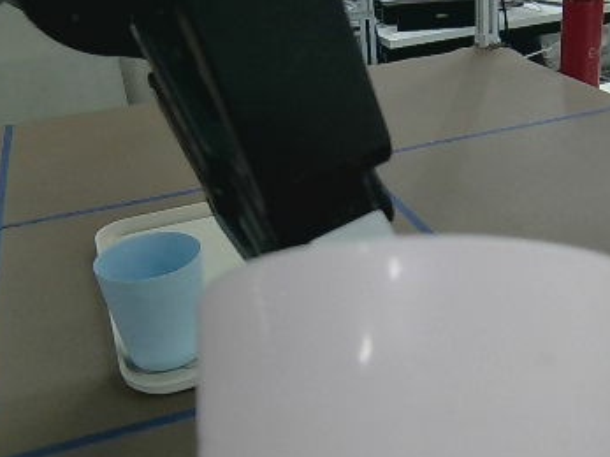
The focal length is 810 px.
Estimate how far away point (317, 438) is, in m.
0.125
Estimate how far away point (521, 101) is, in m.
1.134
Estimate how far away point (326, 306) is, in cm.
12.6
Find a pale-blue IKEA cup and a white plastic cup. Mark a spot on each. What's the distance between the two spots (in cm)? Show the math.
Pale-blue IKEA cup: at (166, 282), depth ≈ 57.0 cm
White plastic cup: at (438, 415), depth ≈ 12.1 cm
Gap in the image plane ≈ 15.7 cm
Depth gap = 57.0 − 12.1 = 44.9 cm
Straight-line distance = √(gap in the image plane² + depth gap²) = √(15.7² + 44.9²) = 47.6 cm
